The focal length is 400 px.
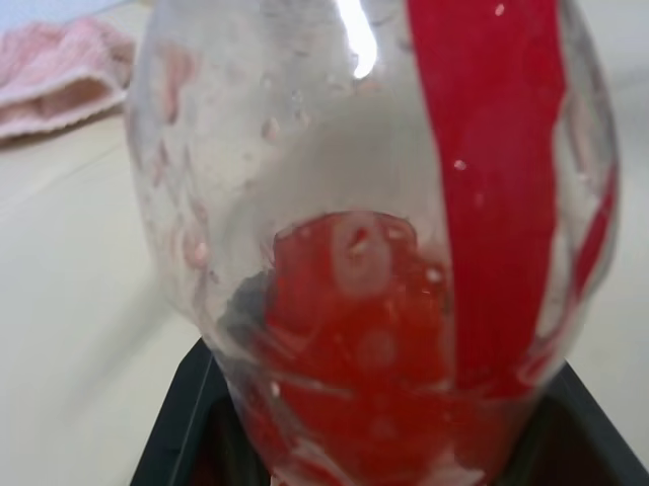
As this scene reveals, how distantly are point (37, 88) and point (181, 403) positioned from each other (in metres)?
0.346

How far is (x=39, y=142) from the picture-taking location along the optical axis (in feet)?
1.027

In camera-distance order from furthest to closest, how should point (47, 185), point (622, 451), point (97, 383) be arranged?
1. point (47, 185)
2. point (97, 383)
3. point (622, 451)

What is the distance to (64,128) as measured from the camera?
32.6 cm

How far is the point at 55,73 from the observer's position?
0.313 m

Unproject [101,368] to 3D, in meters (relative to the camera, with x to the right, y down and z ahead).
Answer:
(-0.088, 0.049, 0.158)

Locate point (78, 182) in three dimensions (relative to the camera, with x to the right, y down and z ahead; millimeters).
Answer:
(-161, -41, 260)

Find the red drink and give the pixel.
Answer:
(379, 365)

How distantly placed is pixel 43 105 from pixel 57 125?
0.74 inches

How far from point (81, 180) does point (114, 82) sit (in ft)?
0.389

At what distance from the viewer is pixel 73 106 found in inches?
12.77

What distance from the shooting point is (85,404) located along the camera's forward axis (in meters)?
0.148

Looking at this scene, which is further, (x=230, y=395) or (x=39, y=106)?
(x=39, y=106)

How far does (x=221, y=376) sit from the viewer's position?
0.067 m

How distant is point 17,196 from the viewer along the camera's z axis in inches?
10.13

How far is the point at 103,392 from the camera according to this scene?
0.494 ft

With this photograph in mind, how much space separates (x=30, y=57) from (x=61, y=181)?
15.5 cm

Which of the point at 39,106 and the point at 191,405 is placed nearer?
the point at 191,405
